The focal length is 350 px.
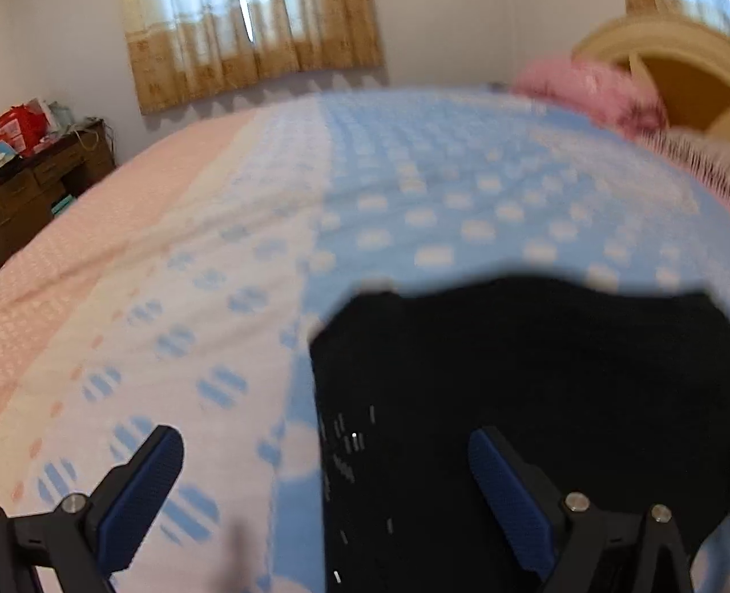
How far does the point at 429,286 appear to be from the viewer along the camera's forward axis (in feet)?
0.776

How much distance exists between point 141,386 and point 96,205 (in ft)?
1.749

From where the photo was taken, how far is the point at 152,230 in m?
0.356

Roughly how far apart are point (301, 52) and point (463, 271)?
207.9cm

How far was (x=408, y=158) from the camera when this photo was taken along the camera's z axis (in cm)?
45.6

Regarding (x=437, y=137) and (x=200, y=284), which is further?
(x=437, y=137)

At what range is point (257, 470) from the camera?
14.0 cm

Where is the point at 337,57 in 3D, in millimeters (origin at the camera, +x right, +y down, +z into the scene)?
(-115, -1437, 1740)

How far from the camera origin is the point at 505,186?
37.0 centimetres

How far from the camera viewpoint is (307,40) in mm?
1652

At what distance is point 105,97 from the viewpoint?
159.1cm

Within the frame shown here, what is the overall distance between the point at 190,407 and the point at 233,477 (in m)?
0.052

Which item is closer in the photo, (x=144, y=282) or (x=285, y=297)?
(x=285, y=297)

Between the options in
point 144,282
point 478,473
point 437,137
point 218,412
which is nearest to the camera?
point 478,473

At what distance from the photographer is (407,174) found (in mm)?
406

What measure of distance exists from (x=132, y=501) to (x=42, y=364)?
0.769 ft

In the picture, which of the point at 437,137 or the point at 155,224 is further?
the point at 437,137

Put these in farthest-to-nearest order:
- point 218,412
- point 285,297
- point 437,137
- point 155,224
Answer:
point 437,137 → point 155,224 → point 285,297 → point 218,412

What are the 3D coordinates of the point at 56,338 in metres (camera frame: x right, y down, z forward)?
(-0.263, 0.029, 0.212)

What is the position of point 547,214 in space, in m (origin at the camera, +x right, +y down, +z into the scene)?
(0.188, -0.087, 0.317)

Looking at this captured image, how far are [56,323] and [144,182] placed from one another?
436 mm

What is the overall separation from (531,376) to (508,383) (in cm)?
1.4

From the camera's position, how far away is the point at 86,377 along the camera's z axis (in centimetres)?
17.9
